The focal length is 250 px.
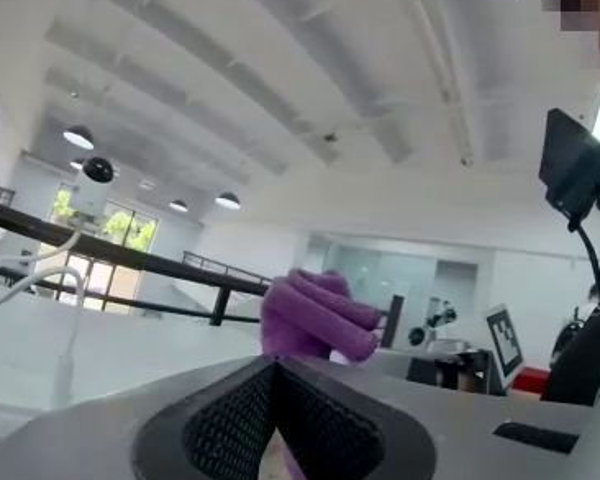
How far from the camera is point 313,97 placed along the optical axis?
3708 millimetres

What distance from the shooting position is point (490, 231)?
10.882 feet

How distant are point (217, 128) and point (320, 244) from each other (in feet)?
12.75

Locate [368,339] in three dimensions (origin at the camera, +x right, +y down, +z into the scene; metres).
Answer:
(0.041, 0.059, 0.141)

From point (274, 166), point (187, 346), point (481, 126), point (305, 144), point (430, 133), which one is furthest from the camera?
point (274, 166)

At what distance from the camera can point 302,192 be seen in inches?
232.68

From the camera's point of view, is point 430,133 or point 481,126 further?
point 430,133

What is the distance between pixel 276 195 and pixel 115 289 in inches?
244.25

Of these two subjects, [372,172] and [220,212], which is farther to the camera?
[220,212]

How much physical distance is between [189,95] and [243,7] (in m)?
2.43

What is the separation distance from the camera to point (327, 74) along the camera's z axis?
2.79 meters

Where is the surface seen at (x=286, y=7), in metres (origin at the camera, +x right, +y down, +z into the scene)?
(-0.088, -2.517, 2.082)

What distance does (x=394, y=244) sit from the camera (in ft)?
18.74

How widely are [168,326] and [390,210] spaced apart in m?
4.28

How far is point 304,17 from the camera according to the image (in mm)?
2183

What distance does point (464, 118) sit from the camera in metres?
2.69

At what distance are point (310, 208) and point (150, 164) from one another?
4831 millimetres

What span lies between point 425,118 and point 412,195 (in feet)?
4.68

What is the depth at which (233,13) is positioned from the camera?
2.35 m

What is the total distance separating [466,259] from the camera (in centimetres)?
497.7

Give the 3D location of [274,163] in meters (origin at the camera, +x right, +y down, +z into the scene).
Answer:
(-0.622, -1.955, 6.080)

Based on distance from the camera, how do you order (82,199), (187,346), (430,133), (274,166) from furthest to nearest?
(274,166)
(430,133)
(187,346)
(82,199)
